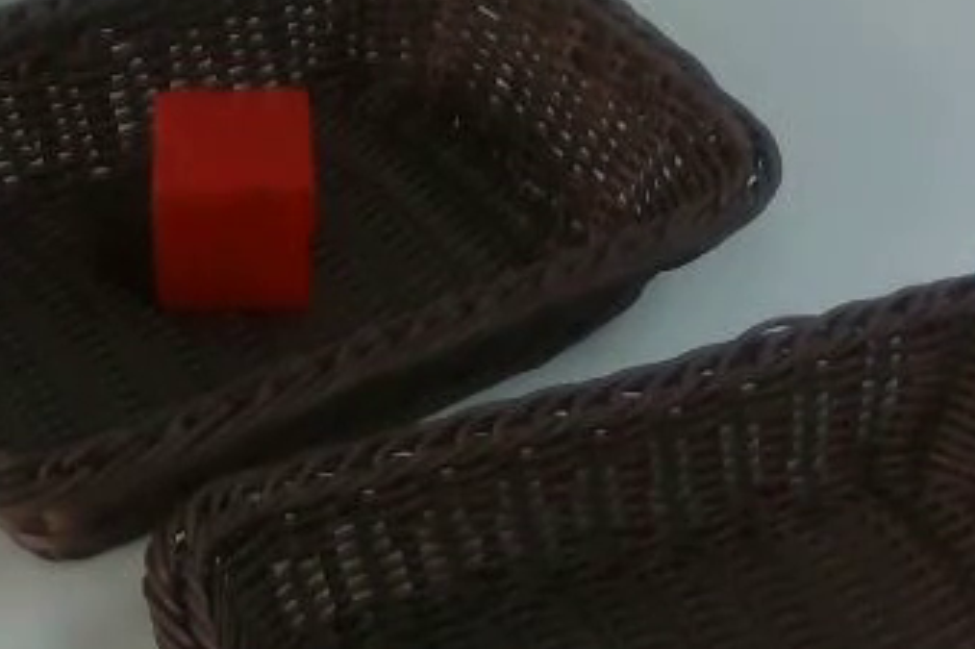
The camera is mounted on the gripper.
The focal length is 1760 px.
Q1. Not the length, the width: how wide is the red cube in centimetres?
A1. 4.8 centimeters

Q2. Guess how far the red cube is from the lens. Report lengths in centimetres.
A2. 53.8 centimeters

